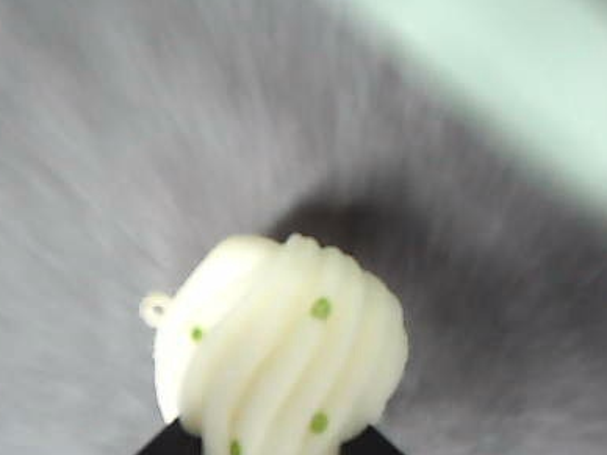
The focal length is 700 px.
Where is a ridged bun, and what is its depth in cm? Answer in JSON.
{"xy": [282, 416], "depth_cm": 10.2}
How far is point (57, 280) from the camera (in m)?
0.154
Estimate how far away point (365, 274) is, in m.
0.116
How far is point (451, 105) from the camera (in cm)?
13.6
